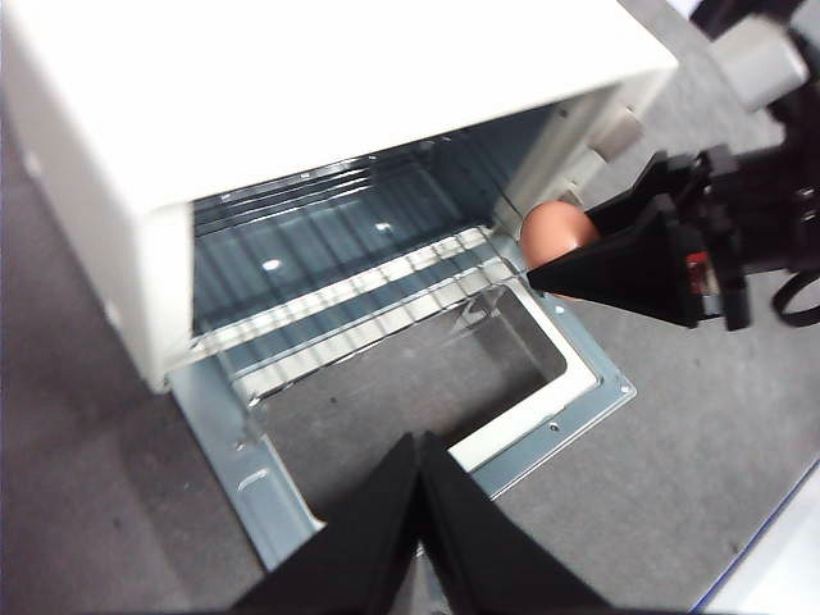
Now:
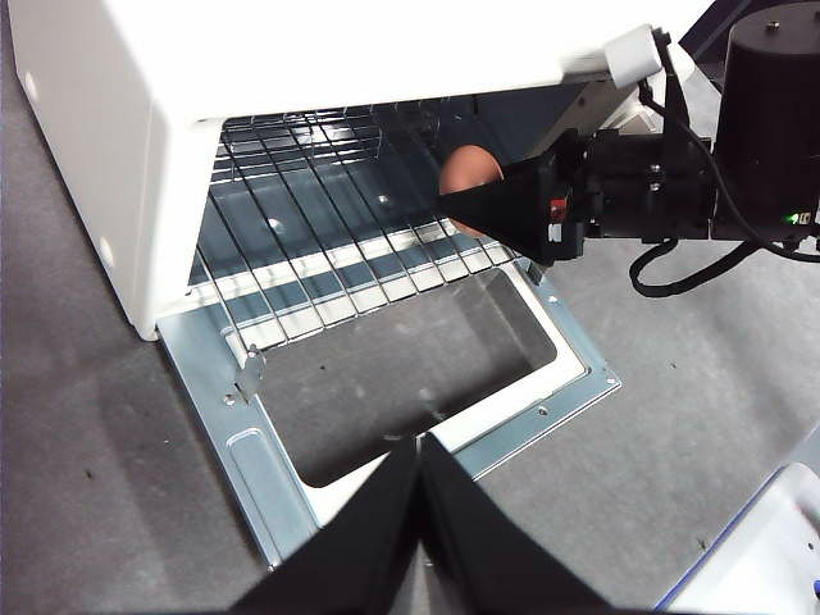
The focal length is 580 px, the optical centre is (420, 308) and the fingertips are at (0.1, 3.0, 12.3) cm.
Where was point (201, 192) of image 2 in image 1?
[185, 261]
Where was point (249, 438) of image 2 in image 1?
[259, 481]
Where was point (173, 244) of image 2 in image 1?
[167, 307]
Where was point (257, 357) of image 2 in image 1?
[259, 404]
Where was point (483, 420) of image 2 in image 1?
[495, 441]
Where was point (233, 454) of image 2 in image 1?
[245, 497]
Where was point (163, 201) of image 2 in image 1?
[146, 276]
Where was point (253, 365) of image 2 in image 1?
[256, 411]
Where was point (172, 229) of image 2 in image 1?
[163, 295]
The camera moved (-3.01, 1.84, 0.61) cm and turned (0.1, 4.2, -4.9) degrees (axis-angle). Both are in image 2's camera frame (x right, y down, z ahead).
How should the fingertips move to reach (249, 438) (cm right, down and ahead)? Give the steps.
In image 1: (259, 481)
Lens distortion: small
With the camera's turn undone = (259, 481) rotated by (-0.1, -4.2, 4.9) degrees = (197, 470)
Disparity in x = 197 − 249 = -52 px
Pixels from centre = 197 − 420 = -223 px
Depth = (focal length × move right − pixels from centre × move ahead) ÷ disparity = (580 × (-3.01) − (-223) × 0.61) ÷ (-52) = (-1745.8 − (-136.03)) ÷ (-52) = -1609.77 ÷ (-52) = 31.0 cm
Right of the camera = (x − centre x) × depth ÷ focal length = (249 − 420) × 31.0 ÷ 580 = -9.1 cm
Down from the camera = (y − centre y) × depth ÷ focal length = (438 − 308) × 31.0 ÷ 580 = 6.9 cm
From the fingertips = (right, down, depth) − fingertips = (-9.1, 6.9, 31.0) − (0.1, 3.0, 12.3) = (-9.2, 3.9, 18.7) cm
Between the fingers? no
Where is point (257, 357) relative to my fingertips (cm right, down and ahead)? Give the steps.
In image 1: (259, 404)
Lens distortion: small
With the camera's turn undone = (259, 404) rotated by (-0.1, -4.2, 4.9) degrees = (204, 391)
Disparity in x = 204 − 257 = -53 px
Pixels from centre = 204 − 420 = -216 px
Depth = (focal length × move right − pixels from centre × move ahead) ÷ disparity = (580 × (-3.01) − (-216) × 0.61) ÷ (-53) = (-1745.8 − (-131.76)) ÷ (-53) = -1614.04 ÷ (-53) = 30.5 cm
Right of the camera = (x − centre x) × depth ÷ focal length = (257 − 420) × 30.5 ÷ 580 = -8.6 cm
Down from the camera = (y − centre y) × depth ÷ focal length = (357 − 308) × 30.5 ÷ 580 = 2.6 cm
From the fingertips = (right, down, depth) − fingertips = (-8.6, 2.6, 30.5) − (0.1, 3.0, 12.3) = (-8.7, -0.4, 18.2) cm
Between the fingers? no
